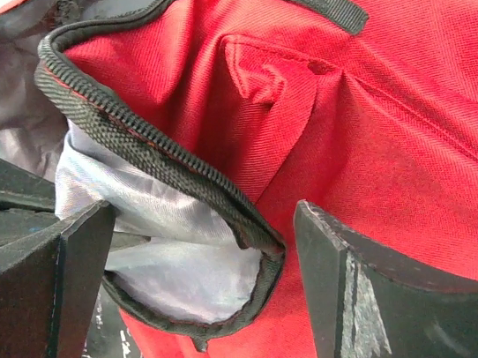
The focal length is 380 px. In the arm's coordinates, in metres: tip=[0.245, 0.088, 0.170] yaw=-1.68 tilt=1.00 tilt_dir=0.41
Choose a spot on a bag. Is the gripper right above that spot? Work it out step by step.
Bag: at (222, 84)
Spot straight below the gripper: (201, 208)
Gap right in the image ≈ -0.011 m, after correcting for the viewing angle (in raw pixels, the point is right of the landing spot)
Gap up in the image ≈ 0.053 m
Image right, in the arm's axes = (cos(yaw), sin(yaw)) = (cos(-1.68), sin(-1.68)) = (-0.109, -0.994)
Image up, in the arm's axes = (-sin(yaw), cos(yaw)) = (0.994, -0.109)
Move = gap right × image right + gap up × image up = -0.011 × (-0.109, -0.994) + 0.053 × (0.994, -0.109) = (0.054, 0.005) m
New position = tip + move = (0.245, 0.088) + (0.054, 0.005) = (0.299, 0.093) m
Length of the move = √(0.054² + 0.005²) = 0.054 m
Lined up (within 0.02 m)? 0.054 ≥ 0.02, so no
